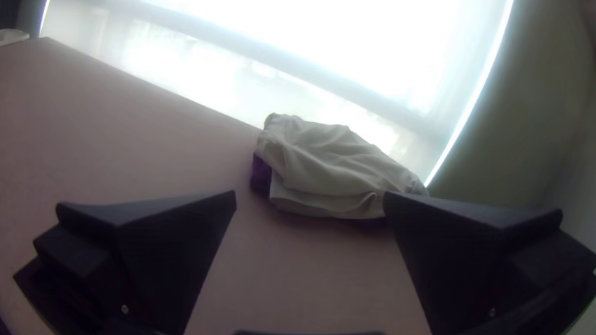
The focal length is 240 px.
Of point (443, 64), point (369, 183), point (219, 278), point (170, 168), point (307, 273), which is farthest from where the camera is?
point (443, 64)

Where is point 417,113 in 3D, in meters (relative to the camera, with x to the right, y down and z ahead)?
(0.372, -0.161, 0.669)

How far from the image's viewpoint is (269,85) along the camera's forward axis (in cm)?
65.5

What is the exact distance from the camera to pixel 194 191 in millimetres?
284

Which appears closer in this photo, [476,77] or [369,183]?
[369,183]

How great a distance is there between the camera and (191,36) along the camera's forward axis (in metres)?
0.59

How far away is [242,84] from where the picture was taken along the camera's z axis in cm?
65.5

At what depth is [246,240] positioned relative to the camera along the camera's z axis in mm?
259

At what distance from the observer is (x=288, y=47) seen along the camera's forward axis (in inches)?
24.03

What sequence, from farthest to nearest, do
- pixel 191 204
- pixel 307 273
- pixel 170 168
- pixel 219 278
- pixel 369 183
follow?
pixel 369 183
pixel 170 168
pixel 307 273
pixel 219 278
pixel 191 204

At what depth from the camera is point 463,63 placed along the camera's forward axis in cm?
58.2

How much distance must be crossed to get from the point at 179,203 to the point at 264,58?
64.3cm

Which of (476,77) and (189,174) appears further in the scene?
(476,77)

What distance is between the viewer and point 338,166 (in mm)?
374

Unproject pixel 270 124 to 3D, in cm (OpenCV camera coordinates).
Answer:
(-4.6, -7.0, 38.8)

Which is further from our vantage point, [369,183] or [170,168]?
[369,183]

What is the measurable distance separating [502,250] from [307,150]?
1.126ft

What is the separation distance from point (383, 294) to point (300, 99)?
0.55 metres

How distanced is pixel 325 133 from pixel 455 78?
0.54 metres

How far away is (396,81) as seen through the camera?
24.88 inches

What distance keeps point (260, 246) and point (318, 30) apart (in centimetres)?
57.8

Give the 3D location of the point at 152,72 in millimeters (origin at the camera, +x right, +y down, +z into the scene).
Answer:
(-479, -287, 631)

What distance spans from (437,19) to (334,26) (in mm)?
331
